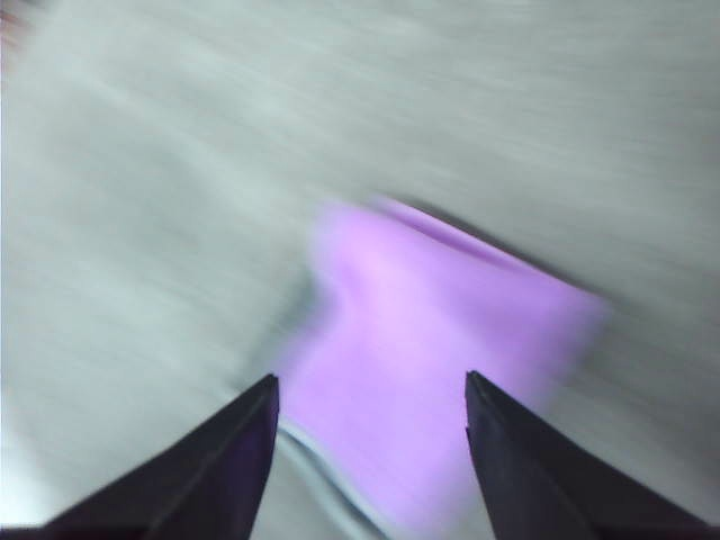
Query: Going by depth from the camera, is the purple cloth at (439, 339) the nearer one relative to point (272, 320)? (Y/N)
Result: Y
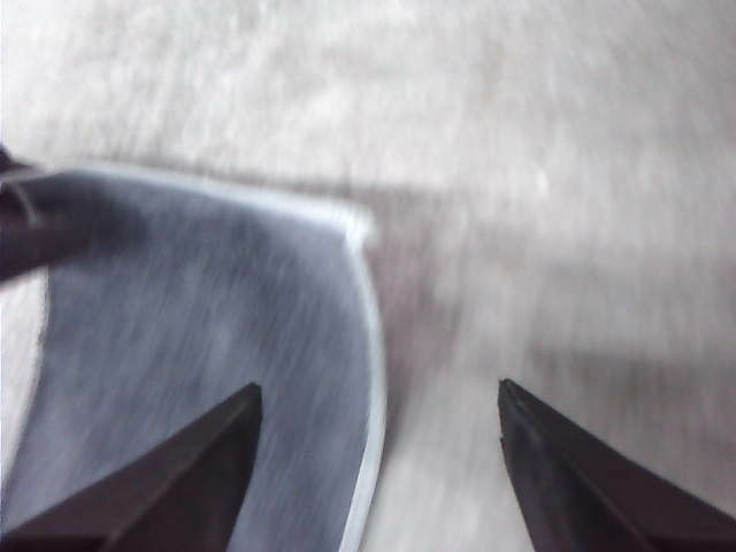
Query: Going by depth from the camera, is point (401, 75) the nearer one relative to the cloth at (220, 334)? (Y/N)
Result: Y
